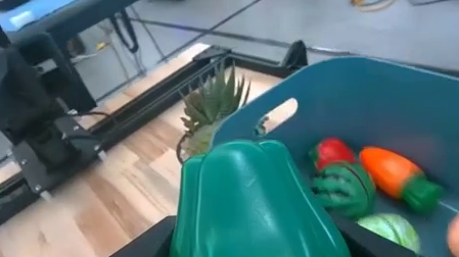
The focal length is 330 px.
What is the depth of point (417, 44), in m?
2.018
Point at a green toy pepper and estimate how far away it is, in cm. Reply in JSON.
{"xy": [261, 244], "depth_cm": 7.0}
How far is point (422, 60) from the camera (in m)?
1.886
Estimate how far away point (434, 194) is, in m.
0.299
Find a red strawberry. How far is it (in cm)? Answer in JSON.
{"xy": [332, 152], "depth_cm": 35.2}
